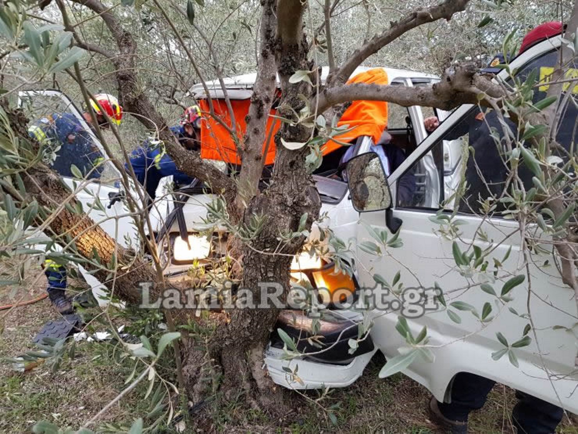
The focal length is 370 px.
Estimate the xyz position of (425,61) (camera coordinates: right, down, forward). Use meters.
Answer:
(2.11, -2.40, 5.77)

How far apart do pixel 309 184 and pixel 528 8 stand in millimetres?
3483

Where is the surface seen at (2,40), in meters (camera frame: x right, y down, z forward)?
(-1.50, -0.92, 1.95)

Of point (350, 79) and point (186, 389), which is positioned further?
point (350, 79)

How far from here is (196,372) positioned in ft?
8.04

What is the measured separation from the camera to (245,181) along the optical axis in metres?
2.29

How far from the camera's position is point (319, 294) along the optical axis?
7.00 feet

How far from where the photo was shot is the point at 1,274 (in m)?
1.26

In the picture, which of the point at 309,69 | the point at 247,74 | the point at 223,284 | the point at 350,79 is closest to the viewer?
the point at 309,69

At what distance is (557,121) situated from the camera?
112 cm

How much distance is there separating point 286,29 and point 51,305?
410 centimetres

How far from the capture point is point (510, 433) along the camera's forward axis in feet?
7.63

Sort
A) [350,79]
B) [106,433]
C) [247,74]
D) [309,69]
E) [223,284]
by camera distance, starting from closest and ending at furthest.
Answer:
1. [106,433]
2. [309,69]
3. [223,284]
4. [350,79]
5. [247,74]

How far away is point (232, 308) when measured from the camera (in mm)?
2230

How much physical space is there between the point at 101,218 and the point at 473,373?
9.57ft

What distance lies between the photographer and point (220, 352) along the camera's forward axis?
7.98 ft

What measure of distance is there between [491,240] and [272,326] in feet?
4.73

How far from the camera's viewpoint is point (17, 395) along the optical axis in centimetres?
276

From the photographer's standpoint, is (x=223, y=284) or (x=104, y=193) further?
(x=104, y=193)

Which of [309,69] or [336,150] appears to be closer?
[309,69]

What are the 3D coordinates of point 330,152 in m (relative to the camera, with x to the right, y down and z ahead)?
(0.37, -0.58, 3.37)

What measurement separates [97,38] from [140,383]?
3.87m

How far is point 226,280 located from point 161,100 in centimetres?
276
